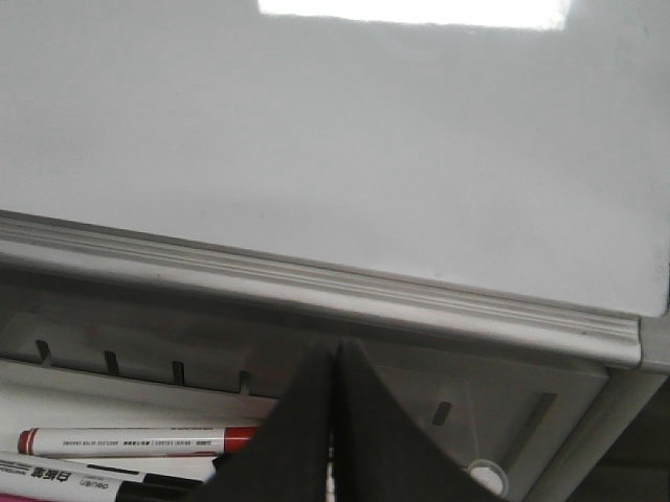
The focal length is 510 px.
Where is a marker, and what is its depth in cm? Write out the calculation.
Position in the image: (178, 441)
Endpoints: (137, 428), (137, 456)
Span in the image = 456 − 428 = 28 px
Real span ≈ 1.6 cm
Depth = focal length × real span / span in the image = 510 × 1.6 / 28 = 29.1 cm
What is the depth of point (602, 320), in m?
0.20
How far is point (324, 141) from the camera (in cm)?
20.6
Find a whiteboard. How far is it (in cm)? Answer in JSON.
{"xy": [492, 159], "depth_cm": 20.7}
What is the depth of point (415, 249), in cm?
20.1
